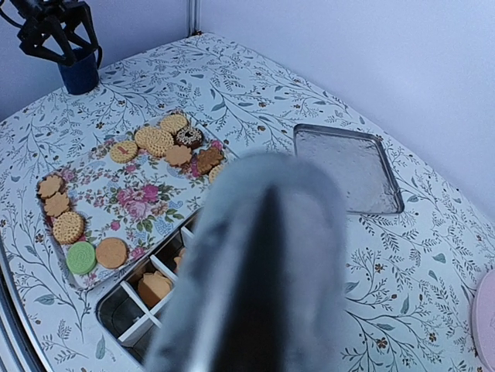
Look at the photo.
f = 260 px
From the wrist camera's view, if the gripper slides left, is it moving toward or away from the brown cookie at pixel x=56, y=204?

toward

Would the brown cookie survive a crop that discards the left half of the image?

no

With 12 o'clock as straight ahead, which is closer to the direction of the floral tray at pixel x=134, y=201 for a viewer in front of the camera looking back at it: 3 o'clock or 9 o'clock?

3 o'clock

